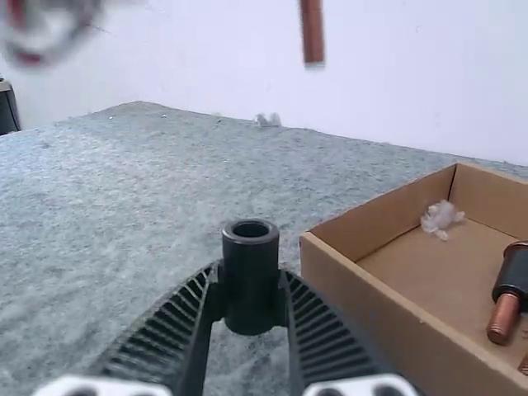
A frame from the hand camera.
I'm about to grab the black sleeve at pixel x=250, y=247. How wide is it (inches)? Approximately 0.7 in
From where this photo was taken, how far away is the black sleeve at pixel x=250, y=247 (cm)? Approximately 10.7 cm
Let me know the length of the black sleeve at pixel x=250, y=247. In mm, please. Approximately 37 mm
